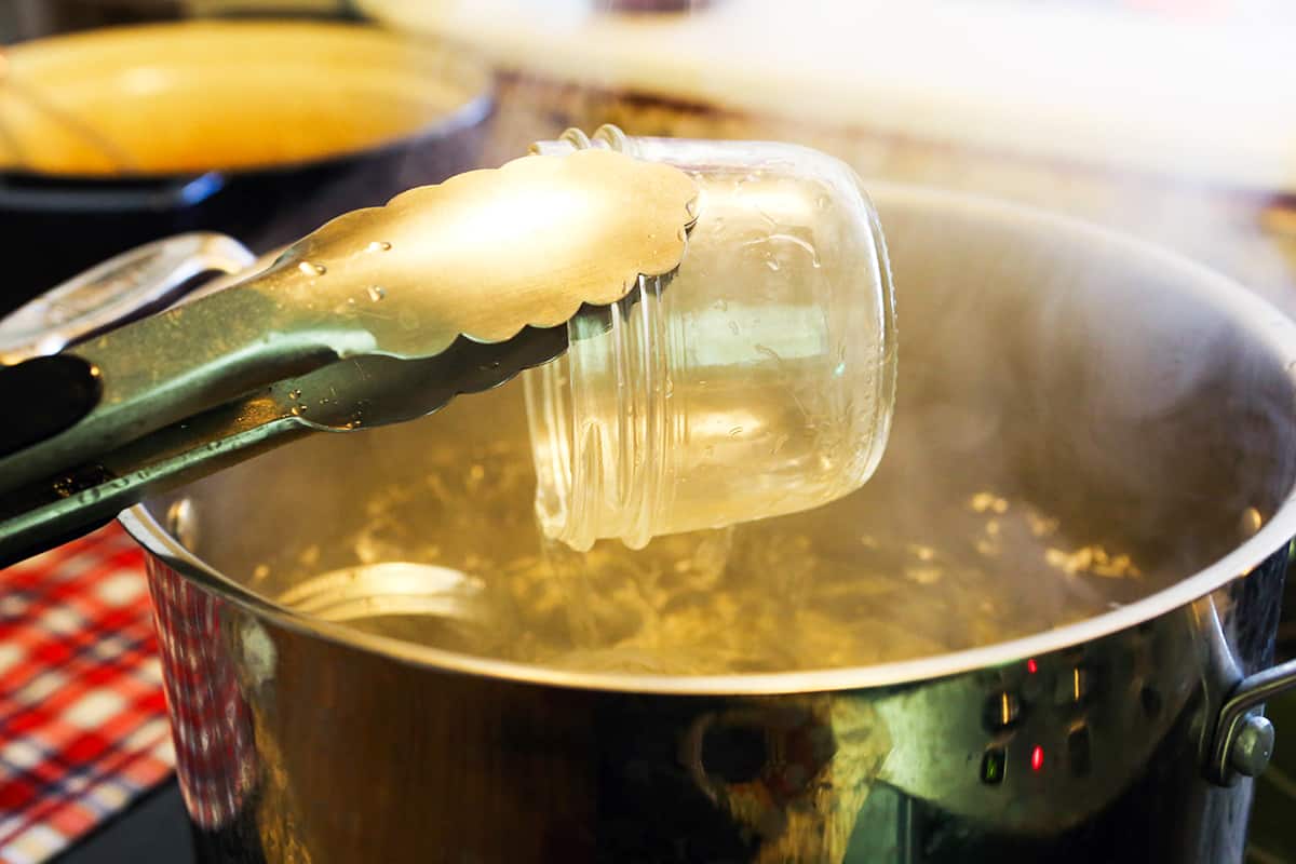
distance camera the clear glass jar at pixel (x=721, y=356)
about 43.9 cm
